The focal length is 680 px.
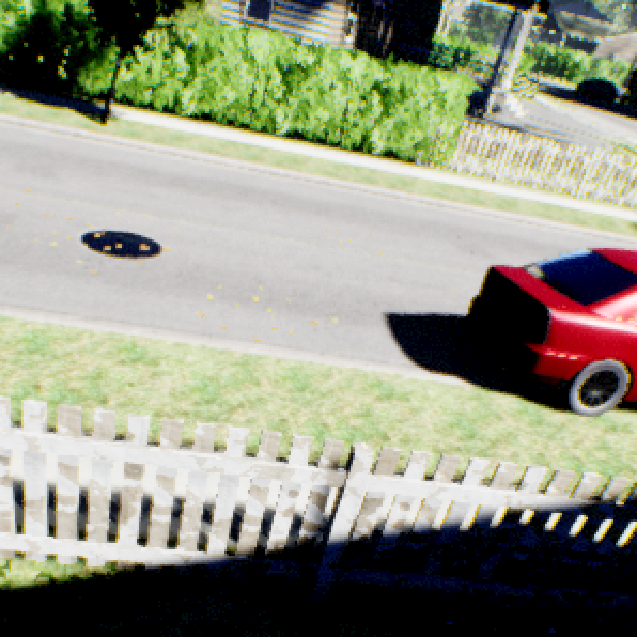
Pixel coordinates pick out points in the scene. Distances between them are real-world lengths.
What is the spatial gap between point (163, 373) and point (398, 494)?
10.7 ft

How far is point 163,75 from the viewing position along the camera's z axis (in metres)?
18.5

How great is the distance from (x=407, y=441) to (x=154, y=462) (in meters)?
3.25

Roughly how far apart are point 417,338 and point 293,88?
1128 centimetres

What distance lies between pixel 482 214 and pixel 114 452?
14149mm

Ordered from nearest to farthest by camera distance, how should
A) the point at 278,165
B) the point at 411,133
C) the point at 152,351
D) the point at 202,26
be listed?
the point at 152,351
the point at 278,165
the point at 202,26
the point at 411,133

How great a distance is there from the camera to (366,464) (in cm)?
406

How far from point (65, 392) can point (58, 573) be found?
85.1 inches

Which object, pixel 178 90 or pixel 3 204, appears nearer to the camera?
pixel 3 204

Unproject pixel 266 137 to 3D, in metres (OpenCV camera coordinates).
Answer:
(-1.41, -4.41, 18.82)

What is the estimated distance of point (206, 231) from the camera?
11.3 meters

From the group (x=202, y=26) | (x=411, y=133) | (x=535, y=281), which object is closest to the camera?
(x=535, y=281)

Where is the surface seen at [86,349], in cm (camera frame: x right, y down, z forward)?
(-235, 34, 684)

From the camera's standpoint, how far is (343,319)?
30.6ft

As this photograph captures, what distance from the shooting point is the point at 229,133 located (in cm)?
1830

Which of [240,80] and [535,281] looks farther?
[240,80]

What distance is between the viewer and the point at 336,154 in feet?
61.8

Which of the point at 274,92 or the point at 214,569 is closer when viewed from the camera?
the point at 214,569

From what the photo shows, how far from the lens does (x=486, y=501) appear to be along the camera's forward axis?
4341mm

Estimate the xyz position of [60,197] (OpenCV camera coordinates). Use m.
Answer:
(-4.11, -1.82, 11.26)

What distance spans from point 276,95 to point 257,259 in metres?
9.39

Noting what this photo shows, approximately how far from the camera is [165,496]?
4101mm

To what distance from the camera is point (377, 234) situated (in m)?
13.4
